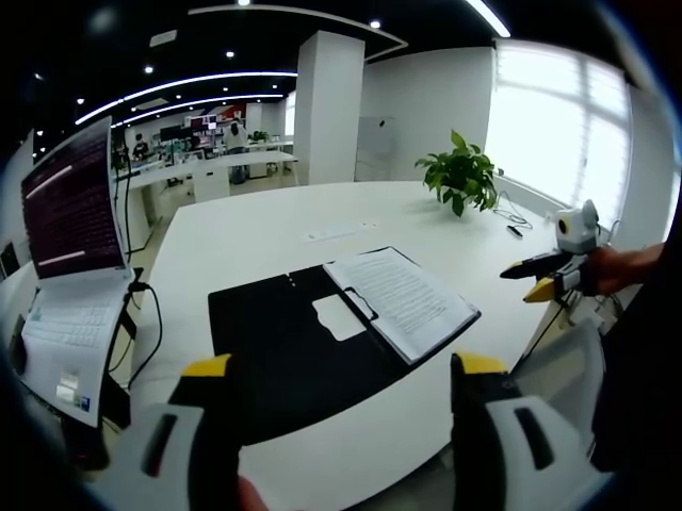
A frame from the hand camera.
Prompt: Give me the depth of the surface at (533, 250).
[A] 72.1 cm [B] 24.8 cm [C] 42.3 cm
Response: [A]

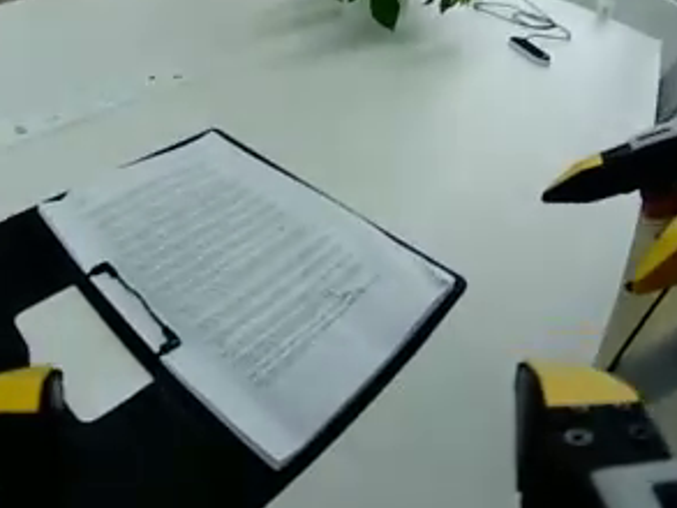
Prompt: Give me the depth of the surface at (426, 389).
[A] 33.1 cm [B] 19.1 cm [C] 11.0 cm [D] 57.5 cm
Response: [A]

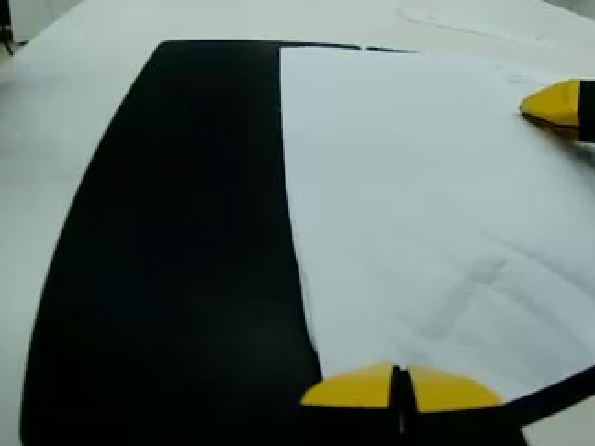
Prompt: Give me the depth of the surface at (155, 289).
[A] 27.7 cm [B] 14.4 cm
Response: [B]

